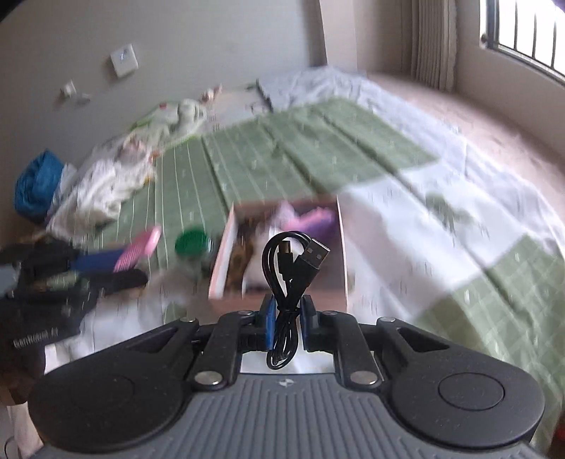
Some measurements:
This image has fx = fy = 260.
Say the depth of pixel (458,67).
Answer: 46 inches
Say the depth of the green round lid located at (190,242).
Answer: 17 inches
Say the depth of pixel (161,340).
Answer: 3 inches
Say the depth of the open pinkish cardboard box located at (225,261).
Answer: 17 inches
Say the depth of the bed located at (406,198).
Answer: 20 inches
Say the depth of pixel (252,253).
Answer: 18 inches
